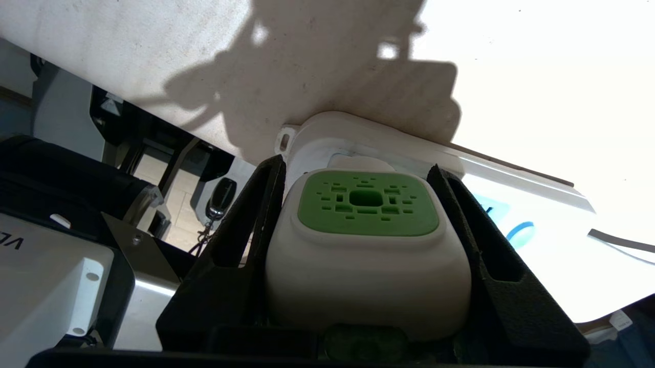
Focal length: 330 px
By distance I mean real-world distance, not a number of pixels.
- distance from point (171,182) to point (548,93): 738 mm.
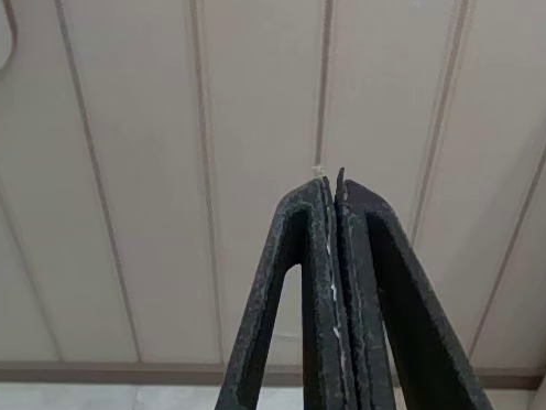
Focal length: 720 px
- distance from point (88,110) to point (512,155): 419 mm.
